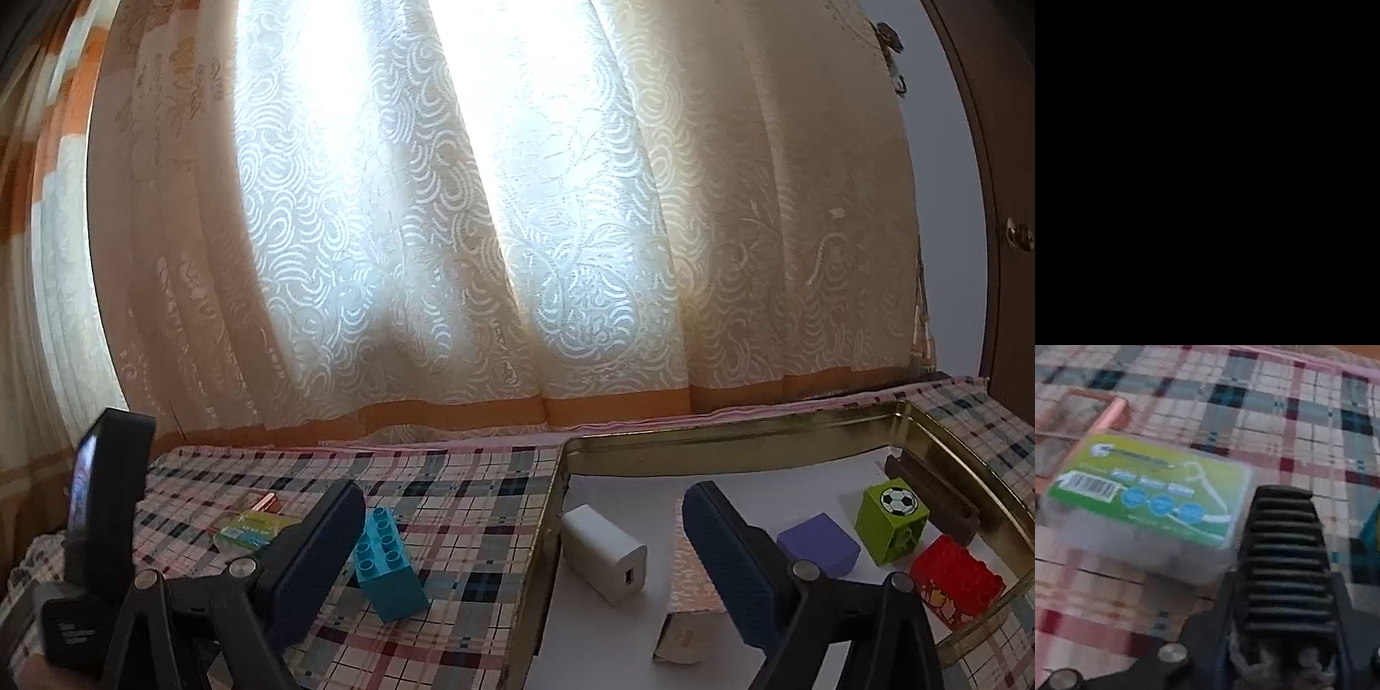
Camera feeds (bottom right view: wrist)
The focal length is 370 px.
1. The black ribbed comb seen at x=1285, y=571 is how far from the camera (inches)? Leave out the unit.
3.9
2. The point at x=1320, y=453 is how far from the camera (inches)? Leave out the unit.
7.7
3. The point at x=1159, y=572 is how far from the camera (inches)? Leave out the unit.
5.5
4. The point at x=1342, y=672 is how far from the camera (inches)? Leave out the unit.
2.9
